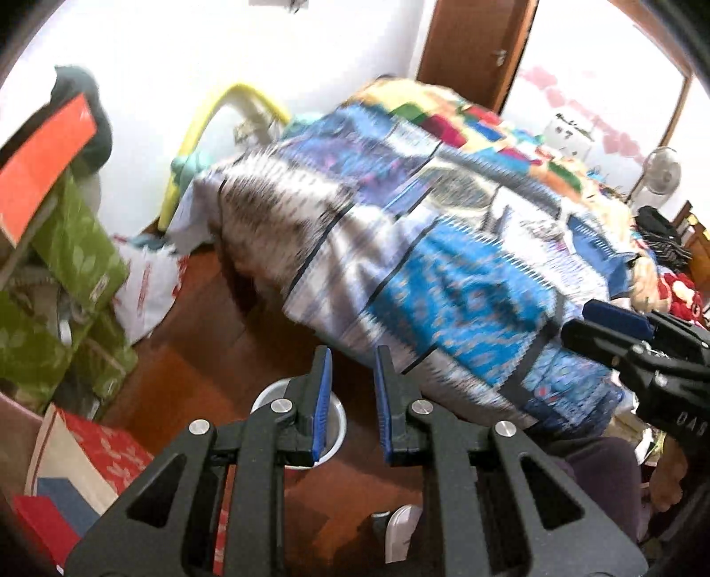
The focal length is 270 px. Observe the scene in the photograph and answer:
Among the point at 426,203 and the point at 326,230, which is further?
the point at 426,203

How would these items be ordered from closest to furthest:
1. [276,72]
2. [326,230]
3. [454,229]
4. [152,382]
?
[326,230]
[454,229]
[152,382]
[276,72]

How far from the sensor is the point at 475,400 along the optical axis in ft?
1.244

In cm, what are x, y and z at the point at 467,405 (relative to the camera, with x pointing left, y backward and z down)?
(-18.7, -39.7, 19.8)

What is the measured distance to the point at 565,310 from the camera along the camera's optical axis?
0.358 metres

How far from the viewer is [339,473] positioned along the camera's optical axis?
56.7 centimetres

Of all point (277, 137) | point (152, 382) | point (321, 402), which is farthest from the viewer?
point (277, 137)

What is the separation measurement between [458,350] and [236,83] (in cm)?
119.0

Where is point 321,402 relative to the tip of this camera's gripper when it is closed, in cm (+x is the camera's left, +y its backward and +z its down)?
(1.2, 4.3, 0.5)

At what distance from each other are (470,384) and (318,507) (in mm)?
491

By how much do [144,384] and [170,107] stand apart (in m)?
0.918

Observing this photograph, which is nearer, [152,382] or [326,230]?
[326,230]

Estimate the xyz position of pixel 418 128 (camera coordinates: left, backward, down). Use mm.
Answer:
(-190, -706, -475)

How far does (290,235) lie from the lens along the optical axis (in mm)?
376

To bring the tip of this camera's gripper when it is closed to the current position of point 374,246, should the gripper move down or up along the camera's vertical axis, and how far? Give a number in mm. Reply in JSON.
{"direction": "up", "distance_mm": 92}

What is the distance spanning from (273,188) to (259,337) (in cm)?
50.4

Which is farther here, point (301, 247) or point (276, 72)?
point (276, 72)

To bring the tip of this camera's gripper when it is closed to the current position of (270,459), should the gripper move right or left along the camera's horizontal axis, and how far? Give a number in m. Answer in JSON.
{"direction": "left", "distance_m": 0.022}

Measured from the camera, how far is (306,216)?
35.8 centimetres

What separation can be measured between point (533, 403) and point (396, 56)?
2.750 metres

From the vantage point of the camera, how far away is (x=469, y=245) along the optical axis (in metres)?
0.406

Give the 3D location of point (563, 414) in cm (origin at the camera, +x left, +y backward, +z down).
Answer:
(-37.3, -34.2, 22.9)

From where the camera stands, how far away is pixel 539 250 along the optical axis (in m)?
0.436

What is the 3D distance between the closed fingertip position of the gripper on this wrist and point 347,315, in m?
0.279

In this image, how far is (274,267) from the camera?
42.5cm

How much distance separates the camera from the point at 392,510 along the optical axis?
51.8 cm

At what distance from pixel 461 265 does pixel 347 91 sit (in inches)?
71.60
